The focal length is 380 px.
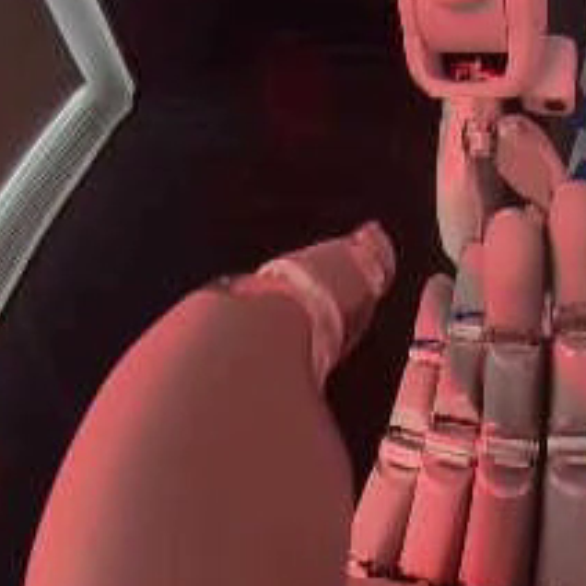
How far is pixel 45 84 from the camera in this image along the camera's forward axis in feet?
4.793

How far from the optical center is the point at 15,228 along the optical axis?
1297 mm

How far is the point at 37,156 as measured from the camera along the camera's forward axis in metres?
1.410

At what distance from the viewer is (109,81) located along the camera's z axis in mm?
1702

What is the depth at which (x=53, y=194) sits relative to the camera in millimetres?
1446

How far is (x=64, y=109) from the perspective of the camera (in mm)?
1537

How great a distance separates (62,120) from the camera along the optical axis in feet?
4.941
